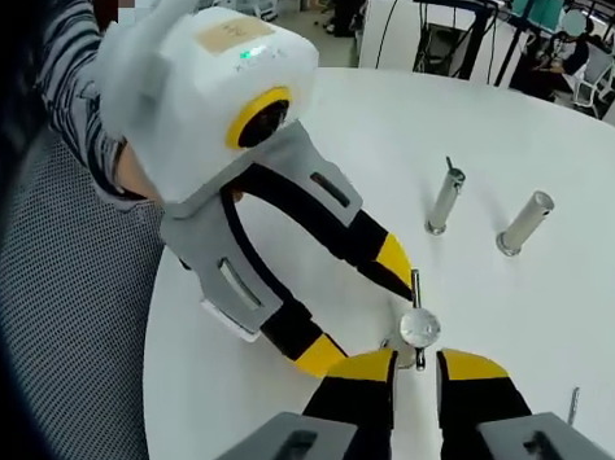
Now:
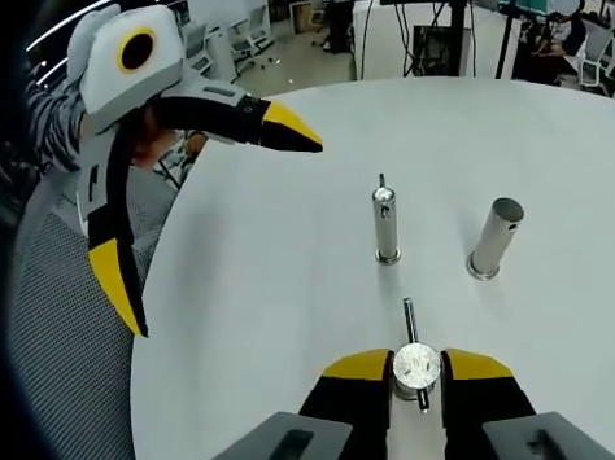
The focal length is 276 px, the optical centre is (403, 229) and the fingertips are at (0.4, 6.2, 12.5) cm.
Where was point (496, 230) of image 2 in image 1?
[531, 214]
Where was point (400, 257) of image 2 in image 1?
[445, 228]
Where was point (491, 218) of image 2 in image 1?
[529, 204]
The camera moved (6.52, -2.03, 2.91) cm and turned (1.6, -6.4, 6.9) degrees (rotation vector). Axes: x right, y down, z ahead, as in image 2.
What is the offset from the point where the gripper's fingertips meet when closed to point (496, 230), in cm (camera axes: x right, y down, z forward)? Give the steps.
Same point in image 1: (531, 214)
Lens distortion: too large to triangulate
Estimated depth ≈ 15.9 cm
Right of the camera ≈ 5.6 cm
Down from the camera ≈ 0.0 cm
From the fingertips = (right, down, depth) − fingertips = (5.6, 0.0, 15.9) − (0.4, 6.2, 12.5) = (5.2, -6.2, 3.4) cm
Between the fingers? no
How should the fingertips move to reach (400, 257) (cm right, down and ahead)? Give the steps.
Same point in image 1: (445, 228)
Lens distortion: small
With the camera's turn undone = (445, 228) rotated by (-1.6, 6.4, -6.9) degrees = (477, 229)
Shift in x = 477 − 400 = 77 px
Pixels from centre = 477 − 403 = 74 px
Depth = (focal length × move right − pixels from centre × move ahead) / shift = (276 × 6.52 − 74 × 2.91) / 77 = (1799.52 − 215.34) / 77 = 1584.18 / 77 = 20.6 cm
Right of the camera = (x − centre x) × depth / focal length = (400 − 403) × 20.6 / 276 = -0.2 cm
Down from the camera = (y − centre y) × depth / focal length = (257 − 229) × 20.6 / 276 = 2.1 cm
From the fingertips = (right, down, depth) − fingertips = (-0.2, 2.1, 20.6) − (0.4, 6.2, 12.5) = (-0.6, -4.1, 8.1) cm
Between the fingers? no
